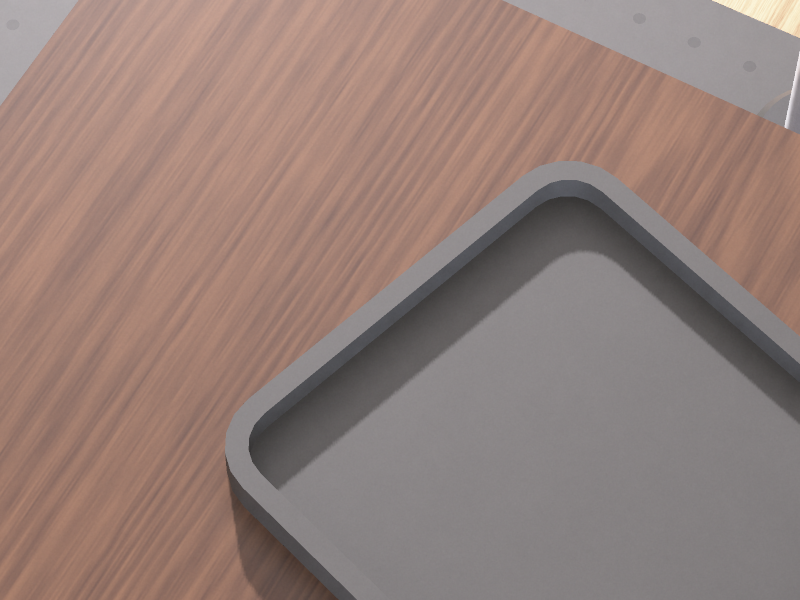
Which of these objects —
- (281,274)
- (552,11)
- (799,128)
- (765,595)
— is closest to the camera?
(765,595)

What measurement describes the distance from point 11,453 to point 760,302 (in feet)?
0.70

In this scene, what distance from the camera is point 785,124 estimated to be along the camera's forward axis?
141.1 centimetres

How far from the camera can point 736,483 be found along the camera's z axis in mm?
849

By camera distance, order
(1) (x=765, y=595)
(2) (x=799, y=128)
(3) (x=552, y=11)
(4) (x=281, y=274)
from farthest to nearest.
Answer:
(3) (x=552, y=11), (2) (x=799, y=128), (4) (x=281, y=274), (1) (x=765, y=595)

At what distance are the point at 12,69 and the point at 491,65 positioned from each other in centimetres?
60.3

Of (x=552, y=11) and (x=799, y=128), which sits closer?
(x=799, y=128)

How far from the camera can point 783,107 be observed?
143.3cm

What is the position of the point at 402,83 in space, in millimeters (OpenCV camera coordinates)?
(1, -65, 918)

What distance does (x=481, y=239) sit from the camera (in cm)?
87.9

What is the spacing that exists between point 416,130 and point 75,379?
12.8 centimetres

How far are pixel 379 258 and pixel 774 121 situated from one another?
1.884 ft

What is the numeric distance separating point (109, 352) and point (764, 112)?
2.042 ft

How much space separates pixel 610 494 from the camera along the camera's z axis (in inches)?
33.35

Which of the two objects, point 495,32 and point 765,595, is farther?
point 495,32

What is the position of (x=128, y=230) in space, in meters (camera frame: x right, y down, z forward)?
(-0.079, -0.020, 0.892)

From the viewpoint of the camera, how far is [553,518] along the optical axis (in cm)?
84.3

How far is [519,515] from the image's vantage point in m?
0.84

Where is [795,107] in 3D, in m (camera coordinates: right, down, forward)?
(0.177, -0.086, 1.380)

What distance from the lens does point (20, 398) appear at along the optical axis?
34.04 inches

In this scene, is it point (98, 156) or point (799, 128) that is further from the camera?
point (799, 128)

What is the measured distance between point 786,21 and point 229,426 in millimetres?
1736

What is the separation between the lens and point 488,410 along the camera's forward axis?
86.0 cm
